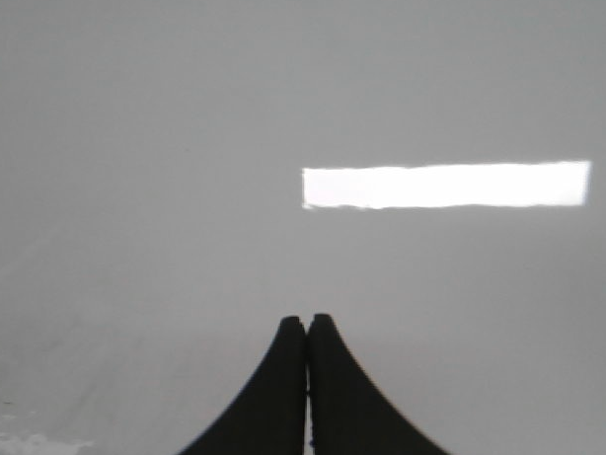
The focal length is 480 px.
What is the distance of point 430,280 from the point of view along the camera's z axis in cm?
22.5

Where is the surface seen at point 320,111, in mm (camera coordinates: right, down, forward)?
(9, -64, 264)

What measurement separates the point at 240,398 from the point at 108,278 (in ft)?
0.634

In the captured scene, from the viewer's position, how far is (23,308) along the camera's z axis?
9.94 inches

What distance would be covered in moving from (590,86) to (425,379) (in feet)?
0.541

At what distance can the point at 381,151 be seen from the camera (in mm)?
248

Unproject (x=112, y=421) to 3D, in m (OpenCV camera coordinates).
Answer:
(-0.087, 0.088, 0.223)

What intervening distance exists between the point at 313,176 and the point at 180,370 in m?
0.116

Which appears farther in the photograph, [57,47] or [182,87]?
[57,47]

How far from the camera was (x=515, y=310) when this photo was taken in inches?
8.39

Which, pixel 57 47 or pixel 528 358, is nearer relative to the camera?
pixel 528 358

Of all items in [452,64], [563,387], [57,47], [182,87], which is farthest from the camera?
[57,47]

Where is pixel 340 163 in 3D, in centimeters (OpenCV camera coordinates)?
(1.9, -3.3, 25.1)

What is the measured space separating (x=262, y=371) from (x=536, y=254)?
6.92 inches

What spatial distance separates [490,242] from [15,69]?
1.009 ft

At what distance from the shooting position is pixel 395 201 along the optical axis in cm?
24.1

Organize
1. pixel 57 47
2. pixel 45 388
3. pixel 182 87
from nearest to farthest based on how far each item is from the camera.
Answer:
pixel 45 388 → pixel 182 87 → pixel 57 47

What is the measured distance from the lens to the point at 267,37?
0.287 m

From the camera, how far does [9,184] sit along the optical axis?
28.4cm

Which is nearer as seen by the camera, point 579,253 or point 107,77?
point 579,253

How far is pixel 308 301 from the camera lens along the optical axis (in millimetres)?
230

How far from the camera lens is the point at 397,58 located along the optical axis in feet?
0.866

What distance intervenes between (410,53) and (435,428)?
0.620ft
